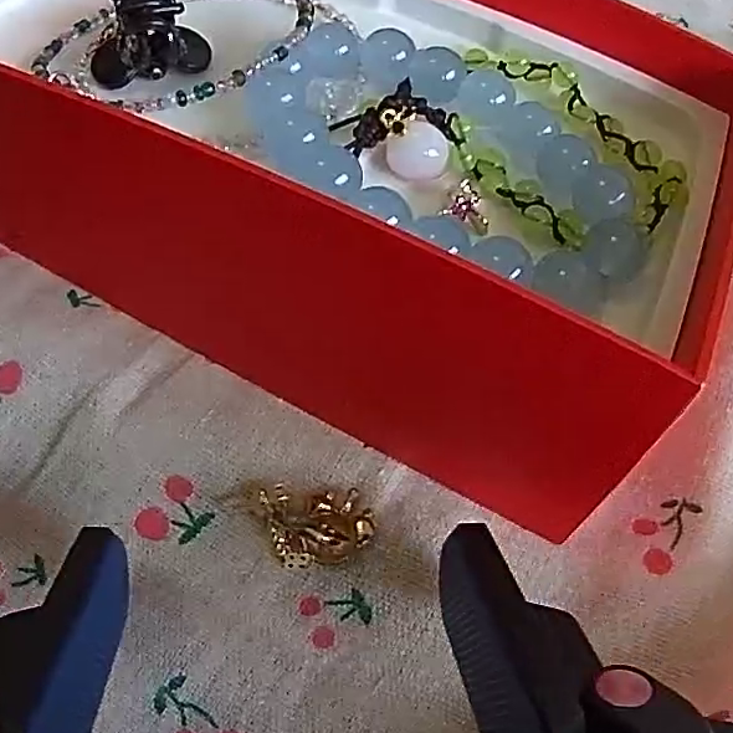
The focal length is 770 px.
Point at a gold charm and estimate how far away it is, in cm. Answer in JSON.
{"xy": [328, 526], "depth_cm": 13.6}
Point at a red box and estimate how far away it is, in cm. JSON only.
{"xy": [521, 403], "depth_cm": 11.0}
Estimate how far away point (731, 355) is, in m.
0.151
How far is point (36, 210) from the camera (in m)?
0.149
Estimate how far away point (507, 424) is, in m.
0.115
